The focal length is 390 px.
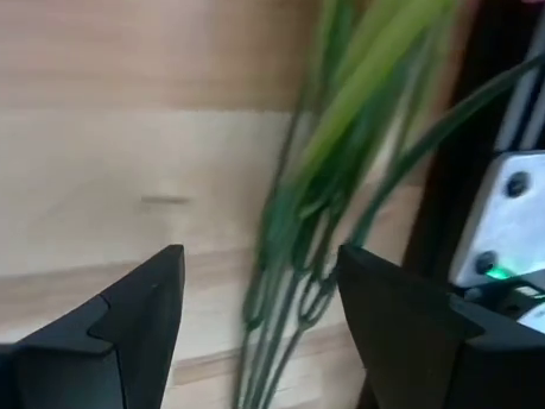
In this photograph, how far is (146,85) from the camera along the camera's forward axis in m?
0.095

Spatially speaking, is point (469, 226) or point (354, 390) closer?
point (469, 226)

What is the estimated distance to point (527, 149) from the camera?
14.2cm

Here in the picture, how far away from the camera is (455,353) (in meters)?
0.065

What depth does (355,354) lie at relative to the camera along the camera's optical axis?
0.183 metres

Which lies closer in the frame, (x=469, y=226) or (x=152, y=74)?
(x=152, y=74)

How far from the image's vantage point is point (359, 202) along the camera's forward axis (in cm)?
14.3

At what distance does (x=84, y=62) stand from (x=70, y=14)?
0.010m

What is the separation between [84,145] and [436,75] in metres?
0.115

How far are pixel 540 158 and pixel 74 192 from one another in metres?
0.150

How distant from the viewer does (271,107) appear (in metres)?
0.113

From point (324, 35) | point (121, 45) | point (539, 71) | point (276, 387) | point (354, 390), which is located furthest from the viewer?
point (354, 390)

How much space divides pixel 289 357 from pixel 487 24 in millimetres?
141

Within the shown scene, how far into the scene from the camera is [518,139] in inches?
5.45

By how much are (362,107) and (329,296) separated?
0.256ft

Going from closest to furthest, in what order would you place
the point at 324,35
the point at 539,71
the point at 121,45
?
the point at 121,45 → the point at 324,35 → the point at 539,71

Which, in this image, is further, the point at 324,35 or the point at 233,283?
the point at 233,283

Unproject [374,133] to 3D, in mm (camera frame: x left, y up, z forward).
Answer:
(-32, 22, 125)

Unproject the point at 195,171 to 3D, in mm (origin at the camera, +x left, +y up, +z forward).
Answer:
(23, 10, 111)

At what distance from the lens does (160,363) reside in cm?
8.0

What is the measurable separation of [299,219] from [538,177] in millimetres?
87

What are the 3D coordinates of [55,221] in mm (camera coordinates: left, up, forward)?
(59, -5, 99)

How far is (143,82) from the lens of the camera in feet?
0.311
